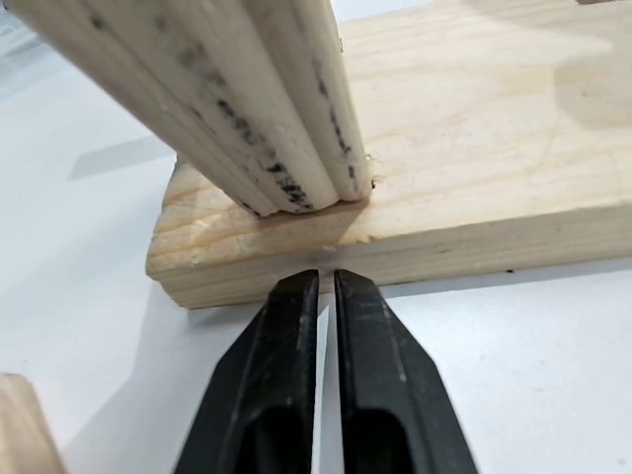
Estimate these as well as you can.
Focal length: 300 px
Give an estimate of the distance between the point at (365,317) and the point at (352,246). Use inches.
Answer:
1.0 inches
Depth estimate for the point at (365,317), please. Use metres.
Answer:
0.068 metres
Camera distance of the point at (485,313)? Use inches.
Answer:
3.8 inches
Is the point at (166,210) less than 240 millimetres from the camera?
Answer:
yes
